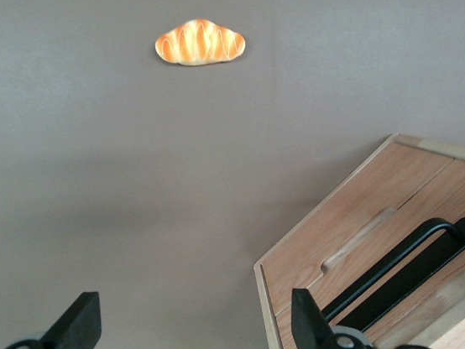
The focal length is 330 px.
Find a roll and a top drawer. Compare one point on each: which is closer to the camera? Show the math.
Roll: at (201, 41), depth: about 47.6 cm
Top drawer: at (451, 208), depth: about 33.7 cm
Comparison: 33.7 < 47.6
Closer to the camera: top drawer
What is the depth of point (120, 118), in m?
0.530
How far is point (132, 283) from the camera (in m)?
0.599
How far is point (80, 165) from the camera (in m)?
0.548
